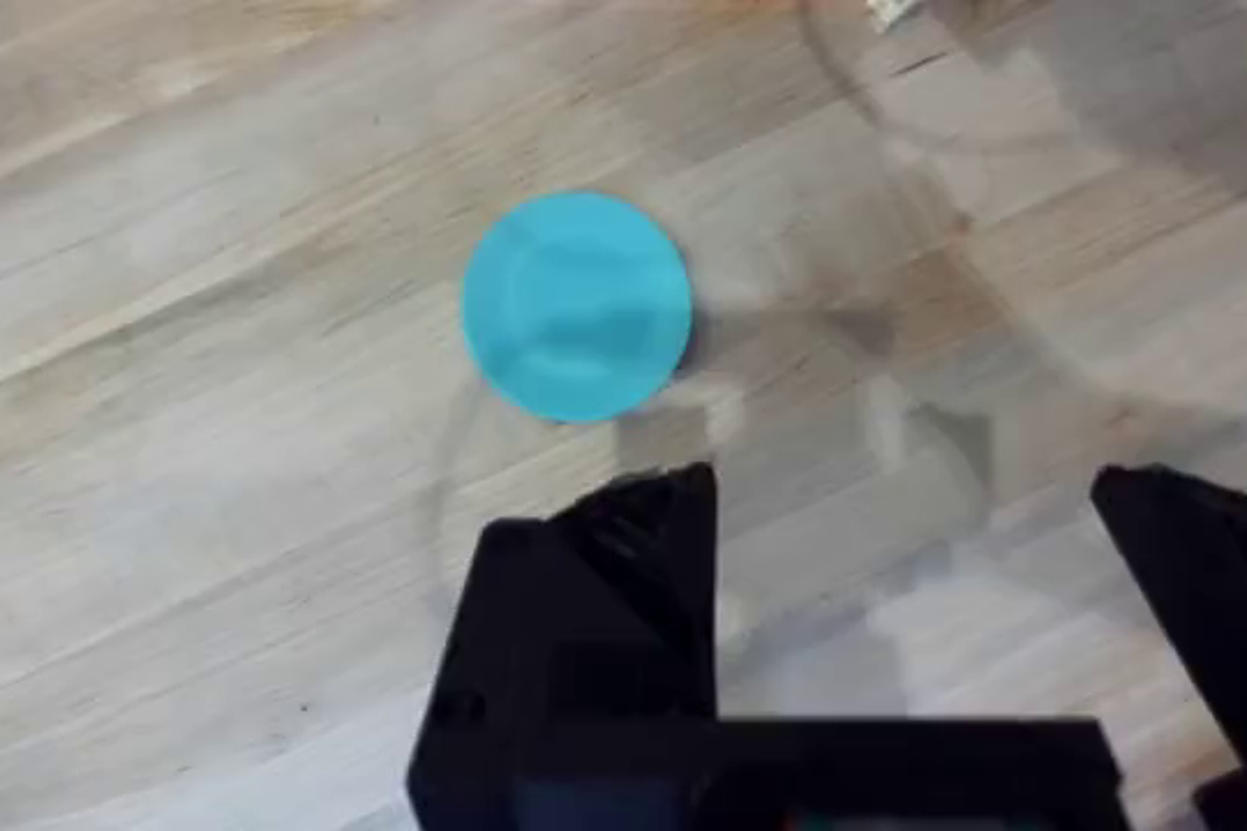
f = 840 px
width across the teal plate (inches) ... 5
